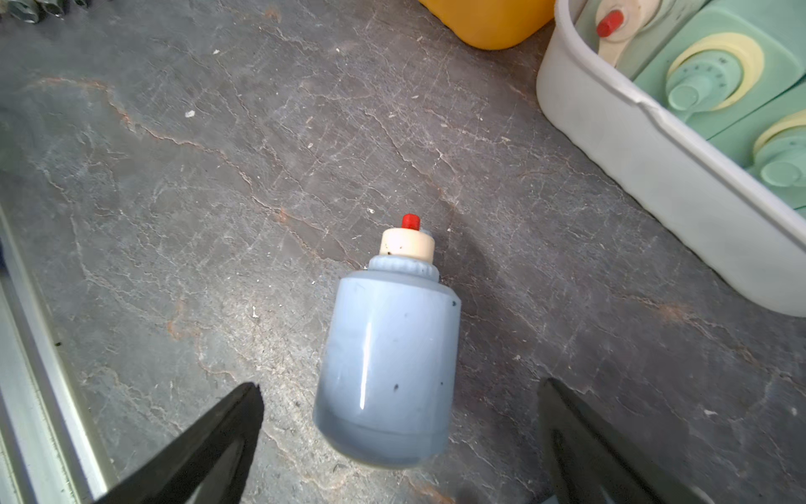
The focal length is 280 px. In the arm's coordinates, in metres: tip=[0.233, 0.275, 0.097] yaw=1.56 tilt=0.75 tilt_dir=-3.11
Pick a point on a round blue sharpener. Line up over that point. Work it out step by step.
Round blue sharpener: at (388, 358)
Where the gripper would land: (399, 403)
Error right in the image ≈ -0.004 m
Error up in the image ≈ 0.014 m
Image right, in the arm's axes = (cos(yaw), sin(yaw)) = (cos(1.56), sin(1.56)) = (0.011, 1.000)
Image up, in the arm's axes = (-sin(yaw), cos(yaw)) = (-1.000, 0.011)
Move = error right × image right + error up × image up = -0.004 × (0.011, 1.000) + 0.014 × (-1.000, 0.011) = (-0.014, -0.004) m
Target = tip + move = (0.233, 0.275) + (-0.014, -0.004) = (0.219, 0.271) m
Length of the move = √((-0.014)² + (-0.004)²) = 0.015 m
Lined up before moving (within 0.02 m)? 0.015 < 0.02, so yes
